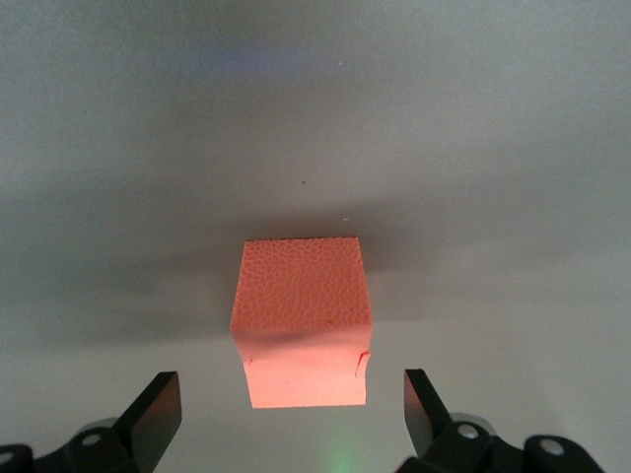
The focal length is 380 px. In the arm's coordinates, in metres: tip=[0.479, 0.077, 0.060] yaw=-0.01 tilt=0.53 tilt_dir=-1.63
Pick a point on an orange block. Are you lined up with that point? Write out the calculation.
Orange block: at (303, 319)
Spot straight below the gripper: (294, 354)
Offset right in the image ≈ 0.005 m
Offset up in the image ≈ 0.018 m
Image right, in the arm's axes = (cos(yaw), sin(yaw)) = (cos(-0.01), sin(-0.01)) = (1.000, -0.010)
Image up, in the arm's axes = (-sin(yaw), cos(yaw)) = (0.010, 1.000)
Move = offset right · image right + offset up · image up = 0.005 · (1.000, -0.010) + 0.018 · (0.010, 1.000) = (0.005, 0.018) m
Target = tip + move = (0.479, 0.077) + (0.005, 0.018) = (0.484, 0.095) m
Length of the move = √(0.005² + 0.018²) = 0.019 m
Lined up (within 0.02 m)? 0.019 < 0.02, so yes
